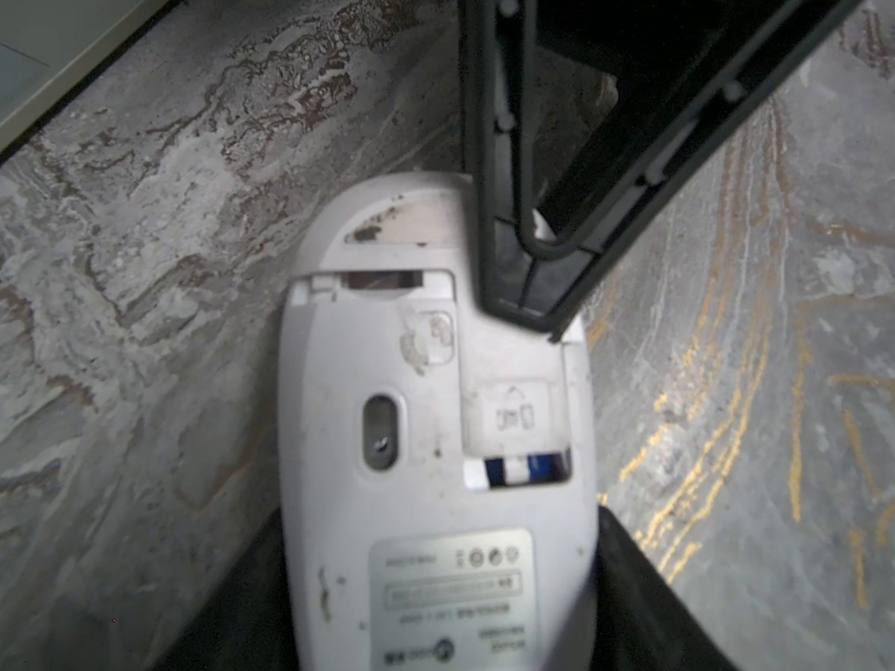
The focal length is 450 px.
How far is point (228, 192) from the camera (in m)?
0.14
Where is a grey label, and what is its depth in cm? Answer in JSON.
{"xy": [454, 587], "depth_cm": 7.3}
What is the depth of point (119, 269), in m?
0.13
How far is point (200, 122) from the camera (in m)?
0.15
